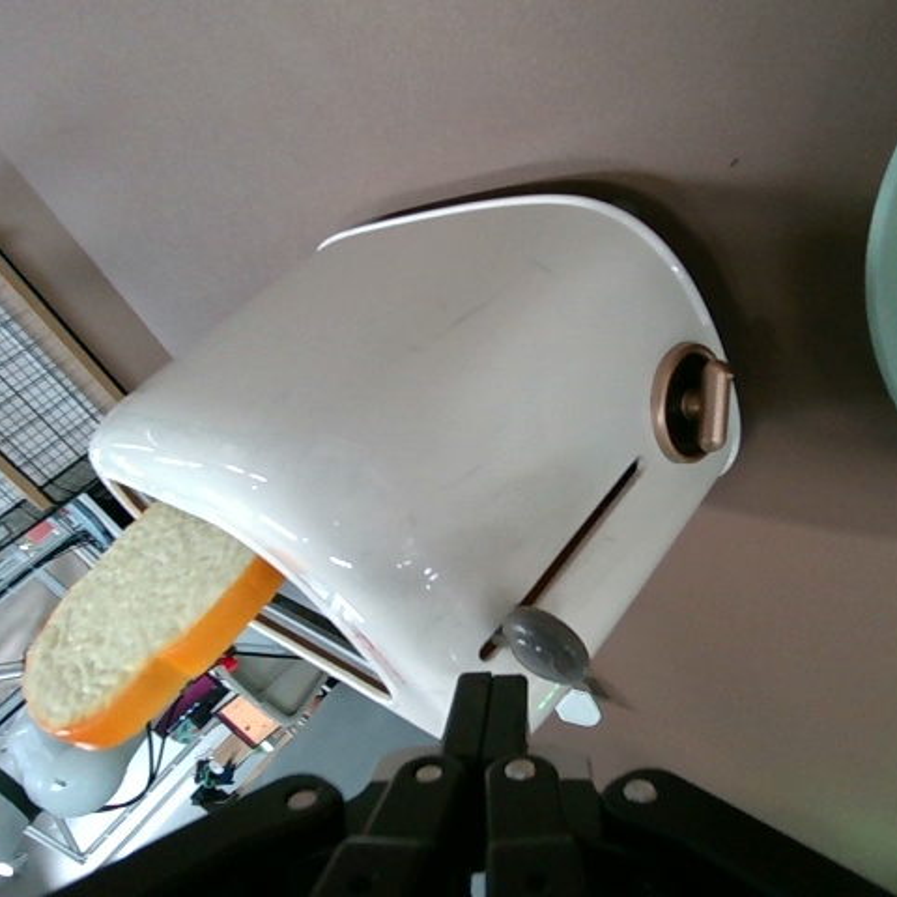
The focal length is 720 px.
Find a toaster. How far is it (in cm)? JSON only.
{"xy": [445, 432], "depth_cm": 18.6}
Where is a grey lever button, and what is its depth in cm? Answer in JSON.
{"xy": [548, 647], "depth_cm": 17.3}
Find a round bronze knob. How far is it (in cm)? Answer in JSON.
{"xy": [692, 400], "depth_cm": 23.4}
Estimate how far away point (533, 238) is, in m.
0.235
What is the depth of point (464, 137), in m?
0.279
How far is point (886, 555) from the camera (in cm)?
29.7
